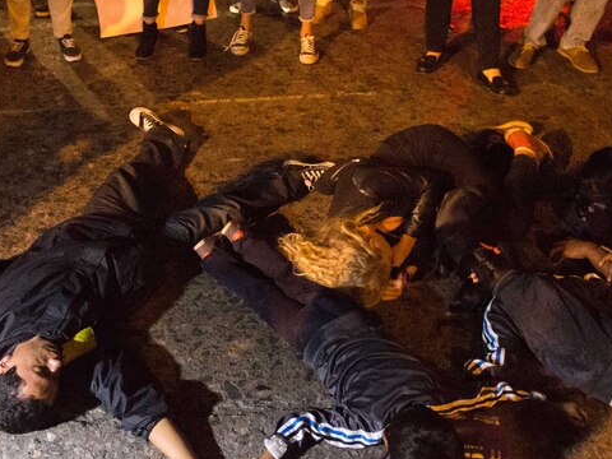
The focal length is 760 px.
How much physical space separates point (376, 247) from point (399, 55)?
102 inches

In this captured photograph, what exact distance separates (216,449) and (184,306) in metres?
0.74

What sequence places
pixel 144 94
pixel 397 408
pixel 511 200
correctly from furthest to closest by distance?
1. pixel 144 94
2. pixel 511 200
3. pixel 397 408

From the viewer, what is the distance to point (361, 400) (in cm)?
286

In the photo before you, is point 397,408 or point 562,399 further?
point 562,399

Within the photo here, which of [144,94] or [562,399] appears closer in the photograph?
[562,399]

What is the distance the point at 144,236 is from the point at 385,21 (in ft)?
10.8

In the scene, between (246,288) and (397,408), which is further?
(246,288)

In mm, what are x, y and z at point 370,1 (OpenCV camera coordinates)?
(529, -1881, 6286)

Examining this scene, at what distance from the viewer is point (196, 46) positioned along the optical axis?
5.26m

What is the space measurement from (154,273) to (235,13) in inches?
127

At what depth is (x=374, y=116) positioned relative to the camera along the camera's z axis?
478 centimetres

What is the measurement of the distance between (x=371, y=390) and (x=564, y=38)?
3655 mm

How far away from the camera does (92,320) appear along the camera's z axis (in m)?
2.99

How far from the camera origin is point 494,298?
127 inches

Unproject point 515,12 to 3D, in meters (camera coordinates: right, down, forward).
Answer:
(1.72, -1.80, 6.39)

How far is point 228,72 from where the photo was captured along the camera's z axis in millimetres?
5166

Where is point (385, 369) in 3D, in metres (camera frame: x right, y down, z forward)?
(0.29, 0.51, 2.90)

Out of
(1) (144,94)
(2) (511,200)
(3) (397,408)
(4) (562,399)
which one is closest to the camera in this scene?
(3) (397,408)

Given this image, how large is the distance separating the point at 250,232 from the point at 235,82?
1.73 meters

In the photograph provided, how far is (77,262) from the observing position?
3.10m

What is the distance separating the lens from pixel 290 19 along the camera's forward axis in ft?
19.4

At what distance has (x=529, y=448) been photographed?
2.89 metres
